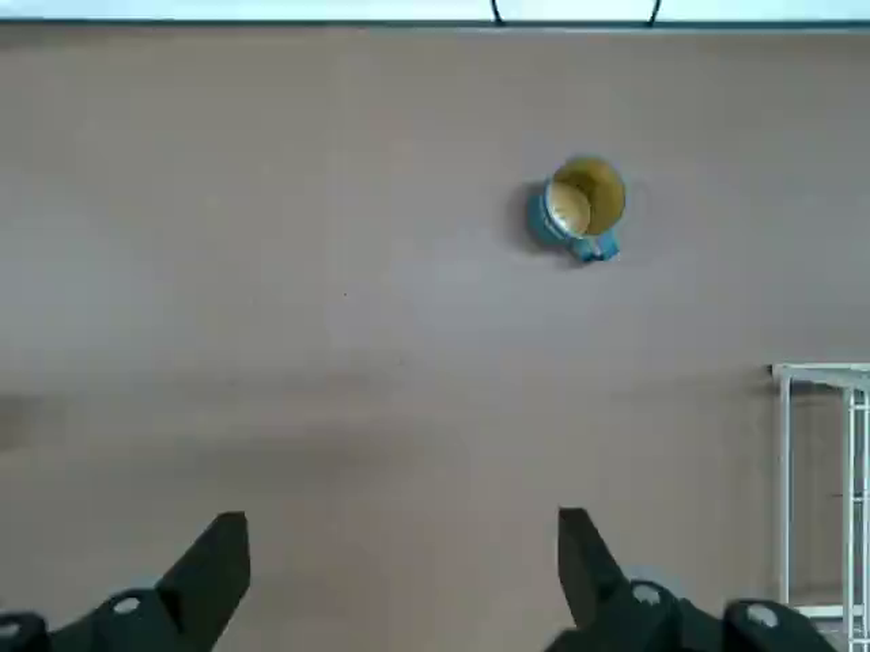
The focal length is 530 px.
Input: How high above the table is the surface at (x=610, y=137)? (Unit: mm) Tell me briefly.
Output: Its height is 0 millimetres.
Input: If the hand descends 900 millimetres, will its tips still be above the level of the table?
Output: no
